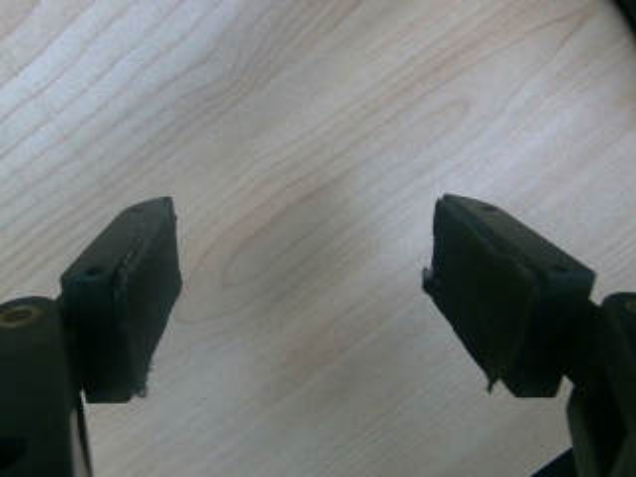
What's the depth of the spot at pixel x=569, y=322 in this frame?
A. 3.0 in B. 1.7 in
A. 3.0 in
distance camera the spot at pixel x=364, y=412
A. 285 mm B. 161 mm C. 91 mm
B. 161 mm
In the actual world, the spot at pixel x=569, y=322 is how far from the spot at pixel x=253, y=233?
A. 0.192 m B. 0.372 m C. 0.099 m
C. 0.099 m
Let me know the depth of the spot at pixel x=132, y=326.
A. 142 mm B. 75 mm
B. 75 mm
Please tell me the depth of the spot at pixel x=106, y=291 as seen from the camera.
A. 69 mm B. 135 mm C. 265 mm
A. 69 mm
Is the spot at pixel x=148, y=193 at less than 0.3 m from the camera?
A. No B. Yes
B. Yes
